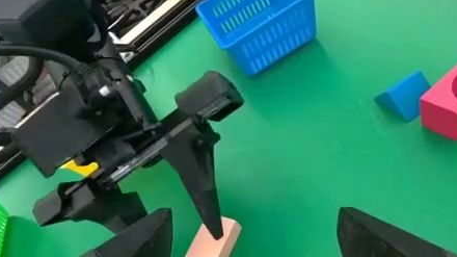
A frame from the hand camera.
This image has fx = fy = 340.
Q: How far do I shift left or right to line up with the blue block in millimetres?
A: right 132 mm
Q: How much approach distance remains between the fingertips and the blue block in millimetres?
A: 170 mm
Q: wrist camera vertical offset from the tool axis to the blue block
Measure in millimetres.
A: up 11 mm
